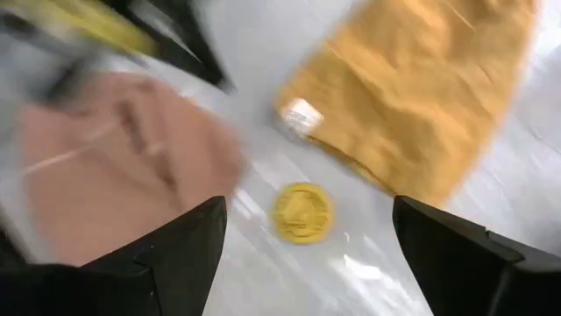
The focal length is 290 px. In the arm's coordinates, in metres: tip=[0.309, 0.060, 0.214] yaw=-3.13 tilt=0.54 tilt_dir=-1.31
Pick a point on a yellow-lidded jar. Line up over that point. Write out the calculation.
Yellow-lidded jar: pixel (302, 212)
Where the gripper would land: (322, 205)
Error right in the picture ≈ -0.023 m
Error up in the picture ≈ -0.009 m
Picture right, in the arm's axes = (cos(yaw), sin(yaw)) = (cos(-3.13), sin(-3.13)) = (-1.000, -0.012)
Picture up, in the arm's axes = (-sin(yaw), cos(yaw)) = (0.012, -1.000)
Move = error right · picture right + error up · picture up = -0.023 · (-1.000, -0.012) + (-0.009) · (0.012, -1.000) = (0.023, 0.009) m
New position = tip + move = (0.309, 0.060) + (0.023, 0.009) = (0.332, 0.069) m
Length of the move = √(0.023² + 0.009²) = 0.025 m
Lined up before the move (within 0.02 m)? 0.025 ≥ 0.02, so no
